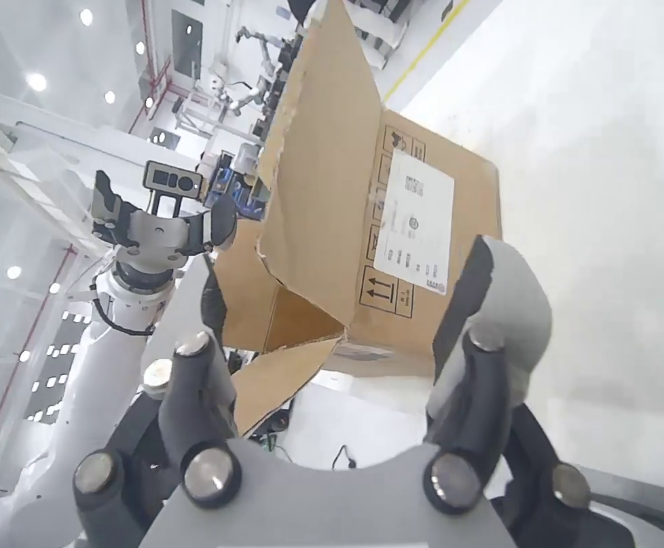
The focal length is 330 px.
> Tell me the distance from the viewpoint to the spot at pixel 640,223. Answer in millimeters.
Approximately 214mm.
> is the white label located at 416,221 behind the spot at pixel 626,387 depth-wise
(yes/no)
Yes.
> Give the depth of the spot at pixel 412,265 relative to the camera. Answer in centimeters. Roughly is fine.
Its depth is about 28cm.
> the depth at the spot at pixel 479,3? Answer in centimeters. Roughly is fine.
Maybe 170cm.
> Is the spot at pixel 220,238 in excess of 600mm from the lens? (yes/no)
No.
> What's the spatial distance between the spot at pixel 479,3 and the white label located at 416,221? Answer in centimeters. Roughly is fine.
Straight line: 219cm.
